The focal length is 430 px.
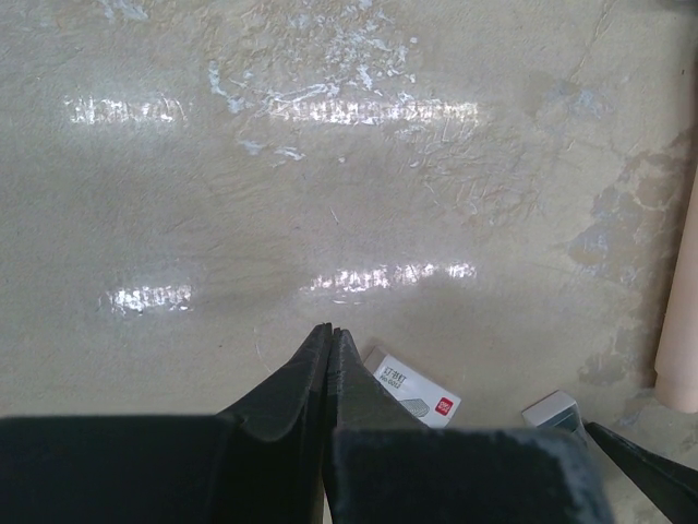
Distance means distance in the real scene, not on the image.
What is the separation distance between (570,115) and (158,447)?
0.801ft

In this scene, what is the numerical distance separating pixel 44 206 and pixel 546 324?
25.9 centimetres

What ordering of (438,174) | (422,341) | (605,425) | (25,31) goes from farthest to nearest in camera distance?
(605,425), (422,341), (438,174), (25,31)

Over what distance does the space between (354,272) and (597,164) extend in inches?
5.74

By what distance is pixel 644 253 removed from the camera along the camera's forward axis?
254mm

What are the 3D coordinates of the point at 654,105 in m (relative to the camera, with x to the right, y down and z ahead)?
(0.163, -0.087, 0.230)

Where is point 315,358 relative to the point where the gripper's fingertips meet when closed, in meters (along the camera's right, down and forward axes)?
(-0.002, -0.001, -0.041)

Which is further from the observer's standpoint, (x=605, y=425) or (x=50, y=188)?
(x=605, y=425)

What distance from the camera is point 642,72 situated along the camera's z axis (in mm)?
223

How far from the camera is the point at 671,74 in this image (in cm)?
22.7

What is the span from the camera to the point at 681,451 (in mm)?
310

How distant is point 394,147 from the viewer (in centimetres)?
20.1

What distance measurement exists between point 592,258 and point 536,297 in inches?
1.63

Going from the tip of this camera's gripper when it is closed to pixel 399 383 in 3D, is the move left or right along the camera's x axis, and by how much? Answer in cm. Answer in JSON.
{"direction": "right", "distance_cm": 3.0}

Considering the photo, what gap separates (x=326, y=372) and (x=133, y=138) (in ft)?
0.45

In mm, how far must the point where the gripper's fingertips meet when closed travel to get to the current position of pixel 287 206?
74

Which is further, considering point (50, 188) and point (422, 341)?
point (422, 341)

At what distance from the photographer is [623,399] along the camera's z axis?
0.28m

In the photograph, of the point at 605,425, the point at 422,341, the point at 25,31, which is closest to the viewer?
the point at 25,31

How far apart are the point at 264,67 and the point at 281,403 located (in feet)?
0.49

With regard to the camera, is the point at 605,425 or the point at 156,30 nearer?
the point at 156,30

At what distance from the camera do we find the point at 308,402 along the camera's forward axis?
0.08 meters

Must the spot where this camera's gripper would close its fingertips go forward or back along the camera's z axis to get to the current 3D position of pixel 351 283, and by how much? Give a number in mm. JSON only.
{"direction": "forward", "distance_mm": 64}

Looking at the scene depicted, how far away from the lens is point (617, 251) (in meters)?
0.25

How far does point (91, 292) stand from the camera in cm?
18.4

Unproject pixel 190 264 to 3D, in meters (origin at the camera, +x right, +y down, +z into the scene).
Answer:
(-0.075, 0.000, 0.191)

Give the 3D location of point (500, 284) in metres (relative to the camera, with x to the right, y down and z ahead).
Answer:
(0.079, 0.010, 0.234)
